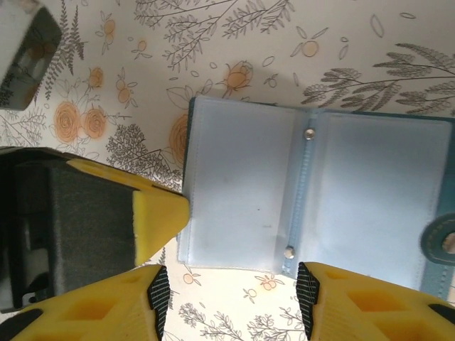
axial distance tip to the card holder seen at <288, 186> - 6.9 centimetres
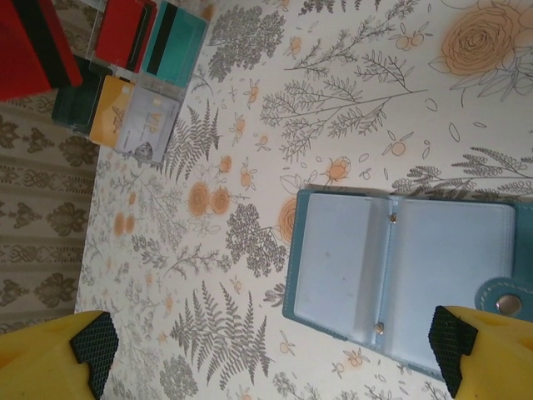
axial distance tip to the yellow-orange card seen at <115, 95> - 35.8 centimetres
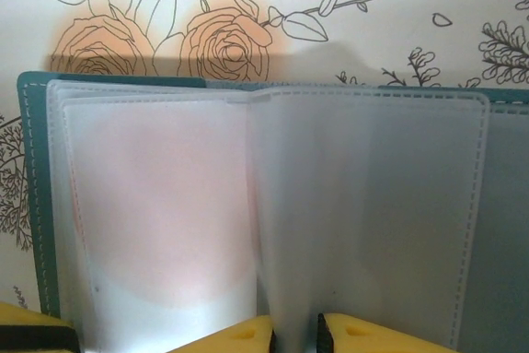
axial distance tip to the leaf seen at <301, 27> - 2.5 centimetres
